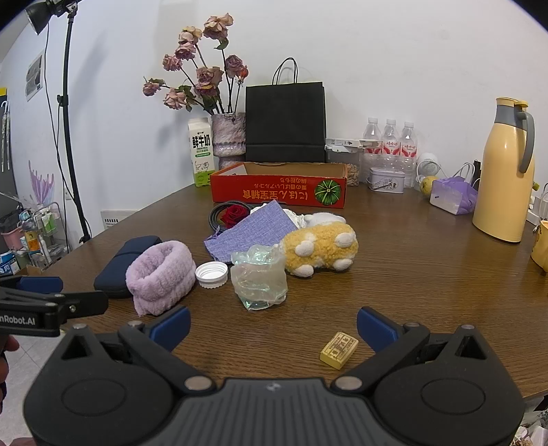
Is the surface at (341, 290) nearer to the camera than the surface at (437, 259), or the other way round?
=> the surface at (341, 290)
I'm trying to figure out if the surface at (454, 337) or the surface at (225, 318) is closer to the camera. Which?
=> the surface at (454, 337)
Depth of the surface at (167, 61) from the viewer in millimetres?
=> 665 millimeters
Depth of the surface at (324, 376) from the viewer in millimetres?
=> 176 millimeters
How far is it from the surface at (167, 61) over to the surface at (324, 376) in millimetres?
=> 908 millimeters
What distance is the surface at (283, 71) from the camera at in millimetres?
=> 789 millimeters
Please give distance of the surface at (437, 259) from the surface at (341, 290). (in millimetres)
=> 189 millimeters
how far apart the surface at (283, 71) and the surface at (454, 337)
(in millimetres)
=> 922 millimeters
